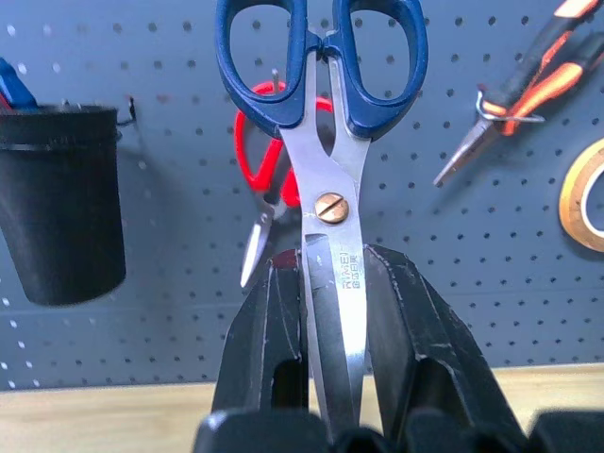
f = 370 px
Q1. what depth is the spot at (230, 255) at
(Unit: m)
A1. ~0.313 m

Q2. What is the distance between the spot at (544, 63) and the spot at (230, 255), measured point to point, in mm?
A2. ~261 mm

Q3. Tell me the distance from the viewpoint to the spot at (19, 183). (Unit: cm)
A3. ~19.2 cm

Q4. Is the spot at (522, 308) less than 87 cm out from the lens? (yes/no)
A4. Yes

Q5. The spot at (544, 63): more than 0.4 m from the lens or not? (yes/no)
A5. No

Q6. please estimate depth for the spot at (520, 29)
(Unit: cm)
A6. ~25.5 cm

